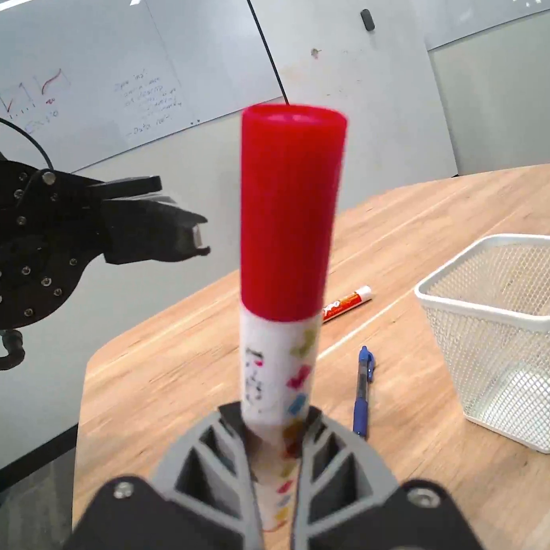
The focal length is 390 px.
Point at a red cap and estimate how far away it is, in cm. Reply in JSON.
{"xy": [293, 145], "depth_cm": 6.0}
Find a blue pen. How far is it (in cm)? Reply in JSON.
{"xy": [363, 414], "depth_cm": 30.6}
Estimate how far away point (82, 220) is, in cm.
18.7
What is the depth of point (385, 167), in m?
2.321
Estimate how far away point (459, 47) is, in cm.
227.8
